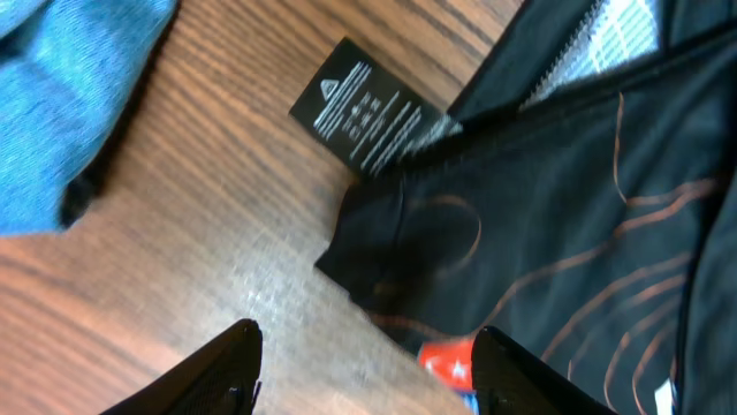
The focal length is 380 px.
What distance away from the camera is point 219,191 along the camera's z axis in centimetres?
12.7

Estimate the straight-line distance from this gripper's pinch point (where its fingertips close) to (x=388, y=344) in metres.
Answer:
0.044

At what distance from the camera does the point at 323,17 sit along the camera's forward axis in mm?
112

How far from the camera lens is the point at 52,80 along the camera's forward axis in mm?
104

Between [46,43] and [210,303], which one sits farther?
[210,303]

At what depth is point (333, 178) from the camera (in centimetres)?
12.3

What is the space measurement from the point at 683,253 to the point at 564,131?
0.186ft

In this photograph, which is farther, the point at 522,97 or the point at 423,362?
the point at 423,362

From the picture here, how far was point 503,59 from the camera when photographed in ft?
0.363

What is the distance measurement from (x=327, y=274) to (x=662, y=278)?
0.112 m

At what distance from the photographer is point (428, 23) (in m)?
0.110

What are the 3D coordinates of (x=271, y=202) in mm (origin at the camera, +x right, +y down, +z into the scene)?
(-33, -2, 127)

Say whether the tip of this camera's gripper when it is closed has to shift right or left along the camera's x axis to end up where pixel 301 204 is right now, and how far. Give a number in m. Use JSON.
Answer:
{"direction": "left", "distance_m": 0.022}

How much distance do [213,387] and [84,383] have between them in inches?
4.97

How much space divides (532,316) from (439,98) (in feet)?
0.265

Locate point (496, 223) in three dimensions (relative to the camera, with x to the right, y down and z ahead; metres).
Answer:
(0.041, 0.005, 0.122)

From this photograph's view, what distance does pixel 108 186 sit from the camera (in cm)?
13.0

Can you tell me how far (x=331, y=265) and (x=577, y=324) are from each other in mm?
88

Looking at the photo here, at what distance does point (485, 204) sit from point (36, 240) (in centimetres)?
16.3

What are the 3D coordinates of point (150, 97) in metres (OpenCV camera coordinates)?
(-0.072, -0.036, 0.121)

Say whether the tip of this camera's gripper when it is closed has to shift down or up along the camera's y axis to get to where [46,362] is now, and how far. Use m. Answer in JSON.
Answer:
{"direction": "down", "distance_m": 0.029}

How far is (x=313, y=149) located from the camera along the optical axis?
12.1cm

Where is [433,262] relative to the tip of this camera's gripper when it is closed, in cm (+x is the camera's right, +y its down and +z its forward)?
(2.3, -1.6, 3.2)

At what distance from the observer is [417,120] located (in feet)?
0.382
